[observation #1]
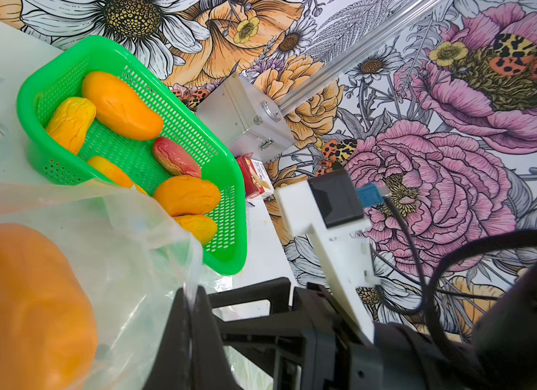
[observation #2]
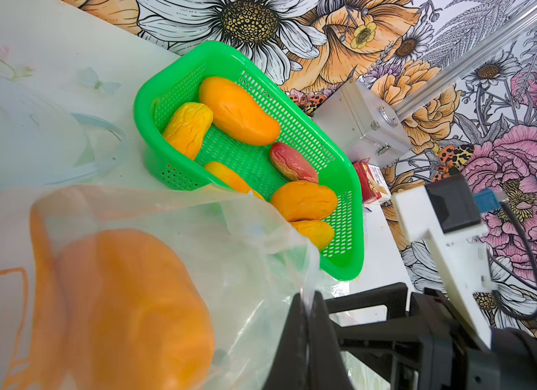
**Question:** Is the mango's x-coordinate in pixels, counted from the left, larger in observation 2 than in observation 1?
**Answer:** Yes

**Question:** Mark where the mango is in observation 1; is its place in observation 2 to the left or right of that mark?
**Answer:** Right

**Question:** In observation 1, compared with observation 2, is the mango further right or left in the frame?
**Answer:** Left

